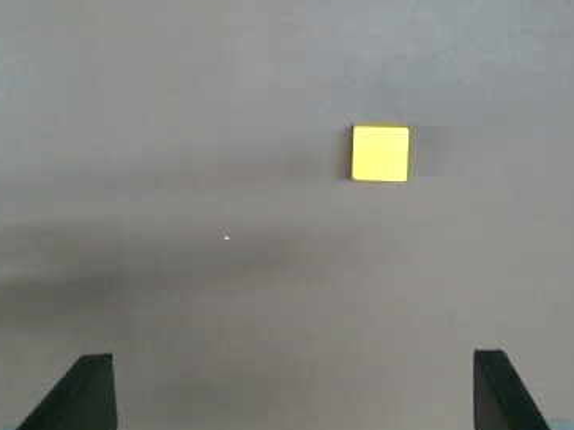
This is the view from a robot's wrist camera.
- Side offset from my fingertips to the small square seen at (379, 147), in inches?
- 2.1 in right.
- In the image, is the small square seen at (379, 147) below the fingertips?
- No.
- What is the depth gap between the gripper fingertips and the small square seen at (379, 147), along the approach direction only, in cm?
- 38.6 cm.
